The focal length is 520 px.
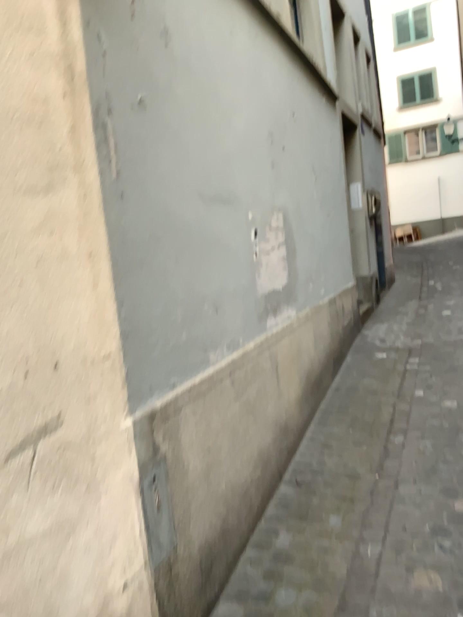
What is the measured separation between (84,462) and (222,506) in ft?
2.93

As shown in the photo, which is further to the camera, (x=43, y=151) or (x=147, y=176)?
(x=147, y=176)

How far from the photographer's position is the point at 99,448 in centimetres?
133

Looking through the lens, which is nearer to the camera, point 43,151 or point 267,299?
point 43,151

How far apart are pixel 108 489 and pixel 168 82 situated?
1380 millimetres

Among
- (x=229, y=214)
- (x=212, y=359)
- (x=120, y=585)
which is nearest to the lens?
(x=120, y=585)

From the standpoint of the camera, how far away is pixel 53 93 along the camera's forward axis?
4.03ft

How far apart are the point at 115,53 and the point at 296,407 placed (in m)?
2.23

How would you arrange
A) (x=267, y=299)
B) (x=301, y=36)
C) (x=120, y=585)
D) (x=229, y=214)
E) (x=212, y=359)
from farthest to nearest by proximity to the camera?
(x=301, y=36) → (x=267, y=299) → (x=229, y=214) → (x=212, y=359) → (x=120, y=585)

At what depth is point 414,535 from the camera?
85.0 inches

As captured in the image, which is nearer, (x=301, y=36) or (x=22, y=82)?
(x=22, y=82)

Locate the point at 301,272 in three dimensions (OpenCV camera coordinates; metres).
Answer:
(0.46, -0.23, 3.44)

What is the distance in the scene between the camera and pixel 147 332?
63.5 inches

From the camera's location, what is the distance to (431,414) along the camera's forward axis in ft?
10.9

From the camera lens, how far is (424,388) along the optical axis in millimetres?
3793

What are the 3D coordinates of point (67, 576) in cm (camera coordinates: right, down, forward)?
(-38, 63, 120)

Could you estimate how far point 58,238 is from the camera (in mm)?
1221

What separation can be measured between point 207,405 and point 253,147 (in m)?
1.42

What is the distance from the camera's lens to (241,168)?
2516 mm

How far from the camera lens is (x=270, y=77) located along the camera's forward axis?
3.07 meters

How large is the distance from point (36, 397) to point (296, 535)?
1528mm

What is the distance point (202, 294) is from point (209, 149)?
0.63 metres

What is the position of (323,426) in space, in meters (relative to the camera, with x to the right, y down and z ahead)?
(0.57, 0.76, 3.29)
